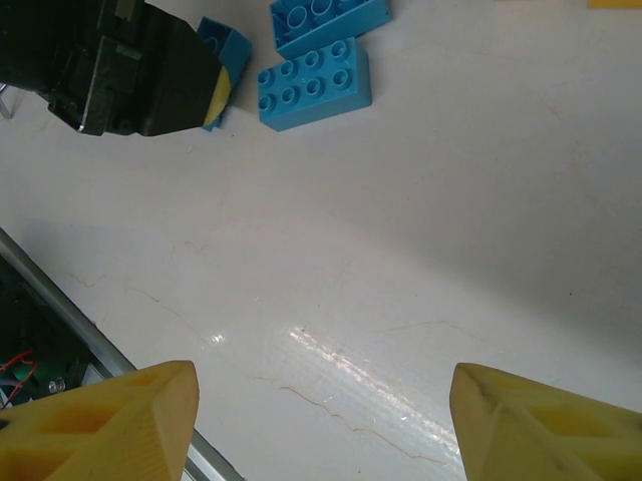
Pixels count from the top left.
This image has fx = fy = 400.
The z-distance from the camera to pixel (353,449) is 20.5 centimetres.
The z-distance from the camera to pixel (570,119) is 17.1 centimetres.
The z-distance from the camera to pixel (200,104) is 22.0 centimetres.
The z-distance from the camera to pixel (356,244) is 21.4 centimetres.
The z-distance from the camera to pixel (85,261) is 33.6 centimetres.
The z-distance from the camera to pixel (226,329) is 25.3 centimetres.
